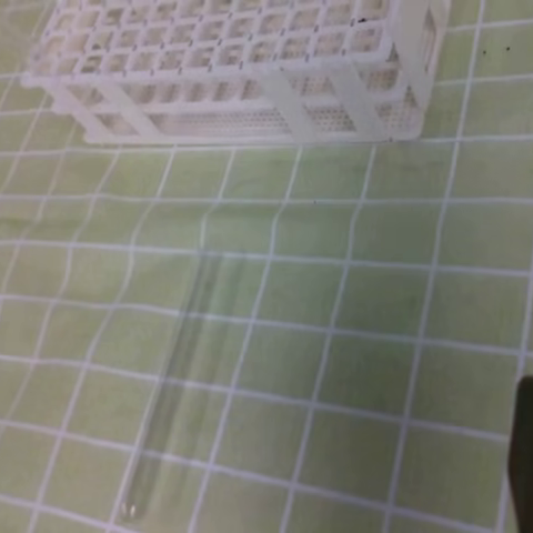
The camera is thirty centimetres above the table.
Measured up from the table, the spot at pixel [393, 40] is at six centimetres.
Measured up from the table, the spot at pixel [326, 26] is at six centimetres.
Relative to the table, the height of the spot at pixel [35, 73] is seven centimetres.
